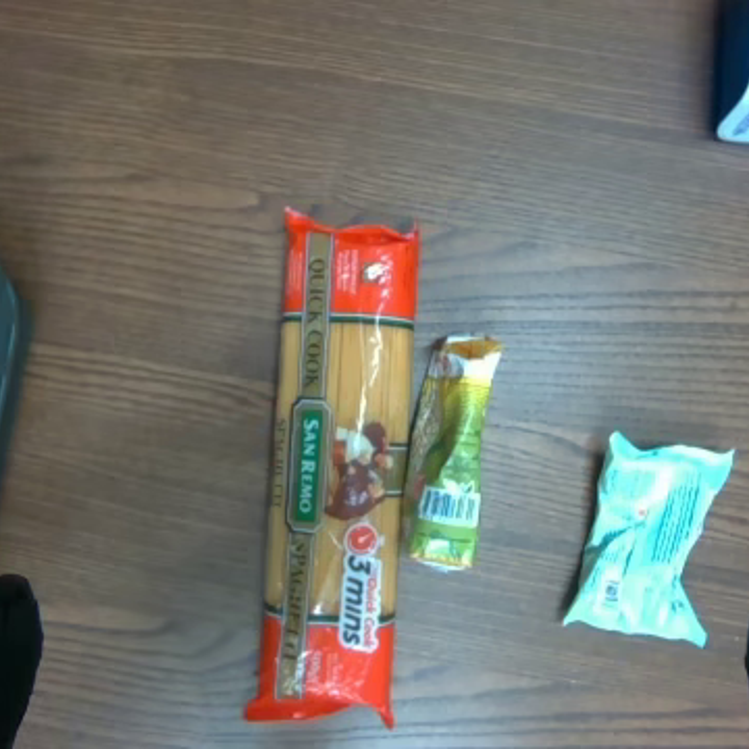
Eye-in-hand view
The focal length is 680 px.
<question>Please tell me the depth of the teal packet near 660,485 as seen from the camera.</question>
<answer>Maybe 0.421 metres.</answer>
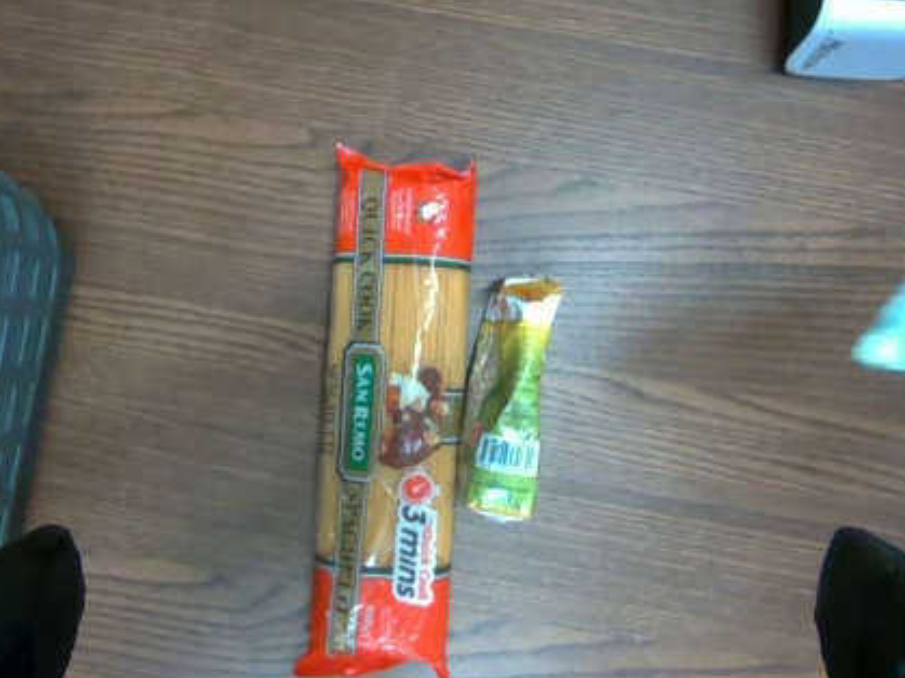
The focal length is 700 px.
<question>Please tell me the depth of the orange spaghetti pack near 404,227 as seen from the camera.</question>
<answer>Maybe 0.410 metres.</answer>
